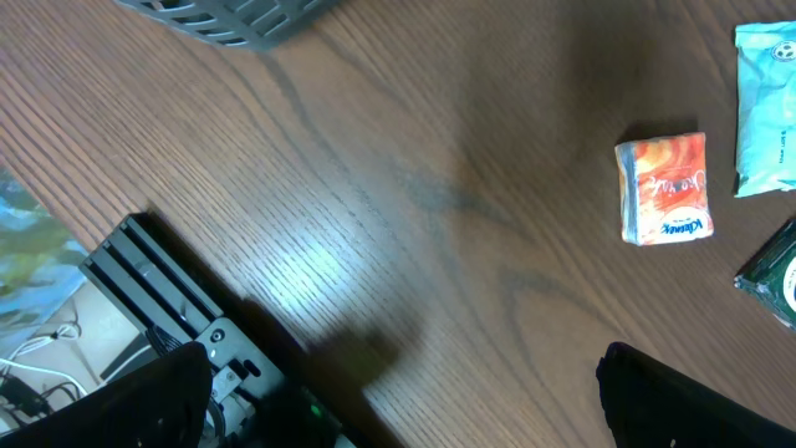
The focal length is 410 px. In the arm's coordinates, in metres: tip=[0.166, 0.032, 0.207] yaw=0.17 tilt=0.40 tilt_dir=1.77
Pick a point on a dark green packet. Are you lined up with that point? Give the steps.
Dark green packet: pixel (766, 274)
Spot straight below the gripper: (403, 253)
Offset right in the picture ~ 0.260 m
Offset up in the picture ~ -0.008 m
Picture right, in the arm's axes = (cos(yaw), sin(yaw)) = (cos(0.17), sin(0.17)) = (0.986, 0.169)
Picture up, in the arm's axes = (-sin(yaw), cos(yaw)) = (-0.169, 0.986)
Move = offset right * picture right + offset up * picture up = 0.260 * (0.986, 0.169) + (-0.008) * (-0.169, 0.986) = (0.258, 0.036) m
Target = tip + move = (0.166, 0.032) + (0.258, 0.036) = (0.424, 0.068) m
Length of the move = sqrt(0.258**2 + 0.036**2) = 0.260 m
Lined up (within 0.02 m)? 0.260 >= 0.02, so no
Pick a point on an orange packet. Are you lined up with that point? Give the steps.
Orange packet: pixel (662, 162)
Spot straight below the gripper: (403, 253)
Offset right in the picture ~ 0.173 m
Offset up in the picture ~ 0.069 m
Picture right, in the arm's axes = (cos(yaw), sin(yaw)) = (cos(0.17), sin(0.17)) = (0.986, 0.169)
Picture up, in the arm's axes = (-sin(yaw), cos(yaw)) = (-0.169, 0.986)
Move = offset right * picture right + offset up * picture up = 0.173 * (0.986, 0.169) + 0.069 * (-0.169, 0.986) = (0.159, 0.097) m
Target = tip + move = (0.166, 0.032) + (0.159, 0.097) = (0.325, 0.129) m
Length of the move = sqrt(0.159**2 + 0.097**2) = 0.186 m
Lined up (within 0.02 m)? 0.186 >= 0.02, so no
